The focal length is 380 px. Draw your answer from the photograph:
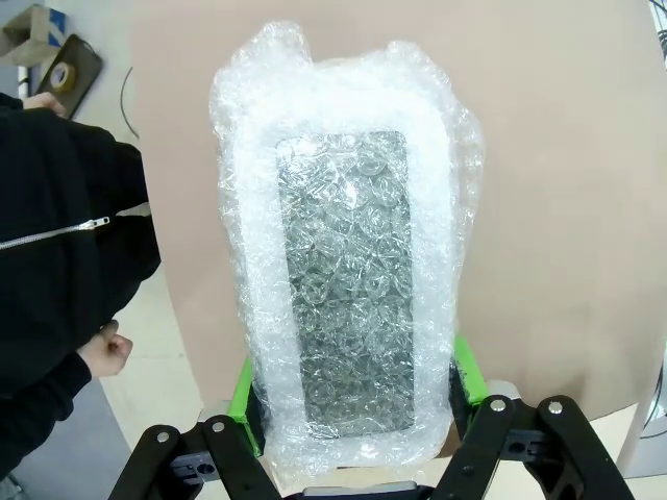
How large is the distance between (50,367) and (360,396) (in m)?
0.419

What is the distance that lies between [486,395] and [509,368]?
1.012ft

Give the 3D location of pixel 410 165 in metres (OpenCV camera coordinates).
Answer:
(0.022, -0.025, 0.103)

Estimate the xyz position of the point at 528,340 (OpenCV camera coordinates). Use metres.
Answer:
(0.208, 0.092, 0.357)

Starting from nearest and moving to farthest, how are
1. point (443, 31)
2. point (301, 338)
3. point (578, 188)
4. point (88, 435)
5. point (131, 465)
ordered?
1. point (131, 465)
2. point (301, 338)
3. point (443, 31)
4. point (578, 188)
5. point (88, 435)

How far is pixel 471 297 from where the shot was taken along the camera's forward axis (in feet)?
1.147

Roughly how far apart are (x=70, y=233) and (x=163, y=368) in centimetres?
124.2

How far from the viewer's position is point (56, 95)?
1184 mm

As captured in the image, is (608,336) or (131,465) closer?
(131,465)

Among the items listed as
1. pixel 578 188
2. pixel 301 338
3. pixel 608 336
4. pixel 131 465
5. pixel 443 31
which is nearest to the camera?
pixel 131 465

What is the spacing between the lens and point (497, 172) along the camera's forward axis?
0.321 m

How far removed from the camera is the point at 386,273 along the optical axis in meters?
0.110

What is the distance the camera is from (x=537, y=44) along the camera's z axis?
0.288 meters

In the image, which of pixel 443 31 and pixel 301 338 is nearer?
pixel 301 338

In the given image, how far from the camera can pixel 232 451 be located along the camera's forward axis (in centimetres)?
8.7

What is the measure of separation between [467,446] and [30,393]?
516 mm

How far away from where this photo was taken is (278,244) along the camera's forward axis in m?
0.106

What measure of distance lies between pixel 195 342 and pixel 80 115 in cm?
138.0

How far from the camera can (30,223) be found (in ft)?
0.953

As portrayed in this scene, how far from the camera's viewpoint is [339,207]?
0.104 m

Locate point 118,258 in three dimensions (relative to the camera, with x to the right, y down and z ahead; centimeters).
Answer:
(-30.9, 0.8, 48.2)

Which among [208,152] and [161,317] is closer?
[208,152]

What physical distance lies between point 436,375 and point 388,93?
0.091 metres
